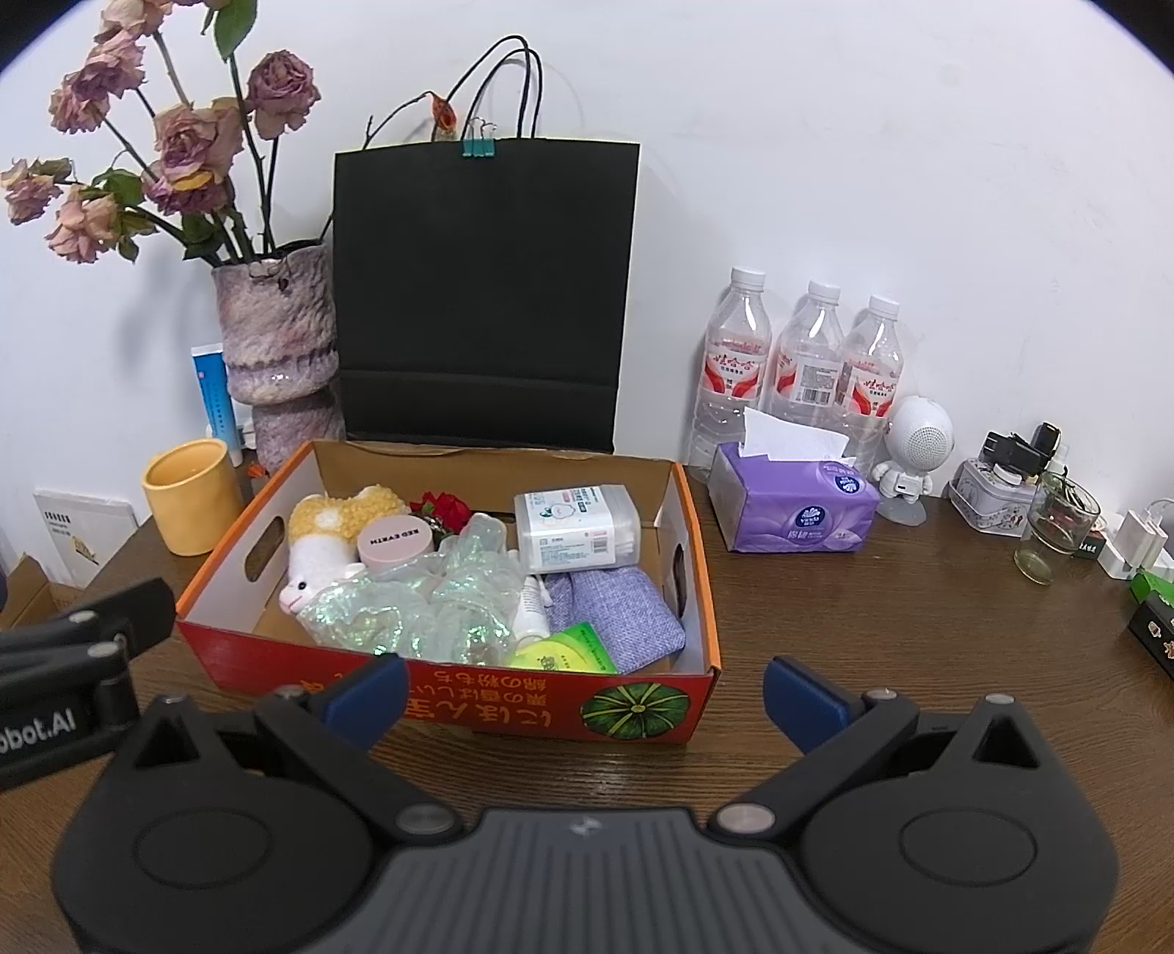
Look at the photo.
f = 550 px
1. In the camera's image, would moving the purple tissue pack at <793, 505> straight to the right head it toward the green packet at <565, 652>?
no
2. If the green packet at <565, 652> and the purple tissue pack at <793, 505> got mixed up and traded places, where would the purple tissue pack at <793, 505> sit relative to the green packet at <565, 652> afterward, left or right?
left
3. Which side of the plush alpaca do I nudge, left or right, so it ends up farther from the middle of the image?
right
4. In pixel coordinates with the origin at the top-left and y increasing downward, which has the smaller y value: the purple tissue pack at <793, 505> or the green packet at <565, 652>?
the purple tissue pack
